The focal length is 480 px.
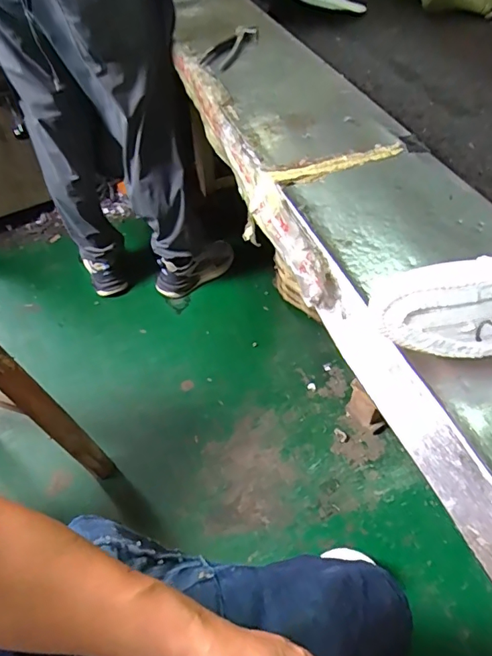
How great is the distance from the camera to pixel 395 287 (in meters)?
0.385

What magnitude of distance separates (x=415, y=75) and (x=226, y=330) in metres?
0.765

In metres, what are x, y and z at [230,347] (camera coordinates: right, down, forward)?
(-0.043, 0.054, 1.315)

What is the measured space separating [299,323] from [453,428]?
1.031 meters

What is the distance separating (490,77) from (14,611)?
43.20 inches

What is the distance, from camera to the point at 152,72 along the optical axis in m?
1.010

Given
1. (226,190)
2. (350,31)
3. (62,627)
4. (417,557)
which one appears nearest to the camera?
(62,627)

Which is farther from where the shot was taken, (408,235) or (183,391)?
(183,391)

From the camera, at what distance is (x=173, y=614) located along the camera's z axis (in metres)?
0.328

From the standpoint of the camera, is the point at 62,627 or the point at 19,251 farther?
the point at 19,251

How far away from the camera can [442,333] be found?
38.6 centimetres

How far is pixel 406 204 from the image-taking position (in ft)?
1.891

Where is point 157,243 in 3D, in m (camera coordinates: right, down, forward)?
(-0.251, -0.240, 1.352)

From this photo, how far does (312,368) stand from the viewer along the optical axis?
1.281 meters

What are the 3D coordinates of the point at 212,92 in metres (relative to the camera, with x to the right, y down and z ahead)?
(-0.057, -0.399, 0.810)

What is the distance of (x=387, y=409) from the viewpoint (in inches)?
16.74

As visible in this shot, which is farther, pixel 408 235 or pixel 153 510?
pixel 153 510

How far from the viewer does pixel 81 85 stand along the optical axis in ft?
3.449

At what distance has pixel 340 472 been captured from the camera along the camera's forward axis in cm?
108.2

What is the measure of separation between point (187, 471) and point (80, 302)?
2.135ft

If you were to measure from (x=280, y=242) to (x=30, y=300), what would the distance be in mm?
1136

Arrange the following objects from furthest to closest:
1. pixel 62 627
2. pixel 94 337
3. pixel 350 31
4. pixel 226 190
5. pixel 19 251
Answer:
pixel 226 190, pixel 19 251, pixel 94 337, pixel 350 31, pixel 62 627

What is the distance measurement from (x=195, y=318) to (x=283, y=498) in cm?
58.4
